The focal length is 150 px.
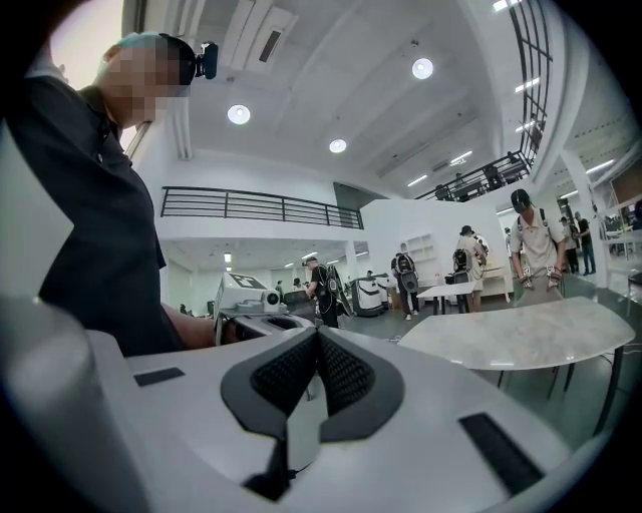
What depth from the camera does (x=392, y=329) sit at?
2.60 m

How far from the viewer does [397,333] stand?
236.3cm

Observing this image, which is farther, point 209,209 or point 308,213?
point 308,213

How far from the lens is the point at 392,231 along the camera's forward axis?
14.689 feet

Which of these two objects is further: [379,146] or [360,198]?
[360,198]

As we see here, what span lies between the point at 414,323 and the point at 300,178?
5086 mm

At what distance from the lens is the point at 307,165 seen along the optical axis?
178.99 inches

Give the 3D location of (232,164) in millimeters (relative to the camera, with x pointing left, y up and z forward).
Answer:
(2495, 2504, 3513)

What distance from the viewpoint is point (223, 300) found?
0.18 metres

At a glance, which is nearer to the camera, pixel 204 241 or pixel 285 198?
pixel 204 241

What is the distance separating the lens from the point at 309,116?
3369mm

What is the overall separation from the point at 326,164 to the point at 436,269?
483.9cm

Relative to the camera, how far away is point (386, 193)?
647.8cm

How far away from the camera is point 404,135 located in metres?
4.26

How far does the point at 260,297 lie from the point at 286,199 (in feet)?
14.46

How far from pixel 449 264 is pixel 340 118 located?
4997mm

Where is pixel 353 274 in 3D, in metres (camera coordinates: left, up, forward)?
(-1.073, -0.668, 4.937)
